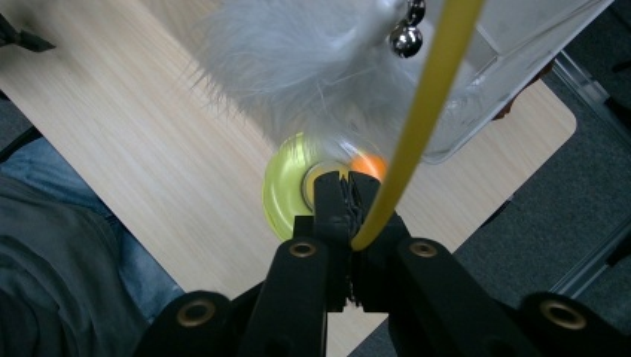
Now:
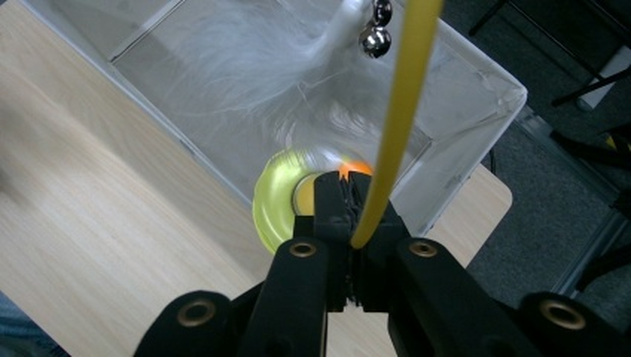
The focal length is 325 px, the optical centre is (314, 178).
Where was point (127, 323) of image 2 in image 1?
[174, 200]
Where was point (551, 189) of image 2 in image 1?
[596, 160]
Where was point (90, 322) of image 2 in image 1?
[140, 194]
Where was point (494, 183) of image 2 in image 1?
[556, 106]
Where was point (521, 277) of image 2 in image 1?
[549, 245]
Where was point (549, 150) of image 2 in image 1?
[601, 119]
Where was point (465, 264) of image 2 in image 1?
[515, 184]
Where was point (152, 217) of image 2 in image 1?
[205, 102]
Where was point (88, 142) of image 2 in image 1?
[147, 21]
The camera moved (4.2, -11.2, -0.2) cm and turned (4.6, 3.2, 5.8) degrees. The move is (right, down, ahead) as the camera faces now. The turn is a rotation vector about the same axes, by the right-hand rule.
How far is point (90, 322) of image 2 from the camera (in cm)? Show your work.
In image 1: (140, 194)
Lens distortion: small
Corrected for the turn = (140, 194) rotated by (-4.6, -3.2, -5.8) degrees = (118, 240)
Disparity in y = 240 - 322 = -82 px
Pixels from centre = 240 - 178 = 62 px
Depth = (focal length * move down - pixels from centre * move ahead) / disparity = (325 * (-11.2) - 62 * (-0.2)) / (-82) = (-3640 - (-12.4)) / (-82) = -3627.6 / (-82) = 44.2 cm
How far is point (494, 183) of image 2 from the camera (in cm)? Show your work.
In image 1: (556, 106)
Lens distortion: small
Corrected for the turn = (556, 106) rotated by (-4.6, -3.2, -5.8) degrees = (519, 113)
Disparity in y = 113 - 183 = -70 px
Pixels from centre = 113 - 178 = -65 px
Depth = (focal length * move down - pixels from centre * move ahead) / disparity = (325 * (-11.2) - (-65) * (-0.2)) / (-70) = (-3640 - 13) / (-70) = -3653 / (-70) = 52.2 cm
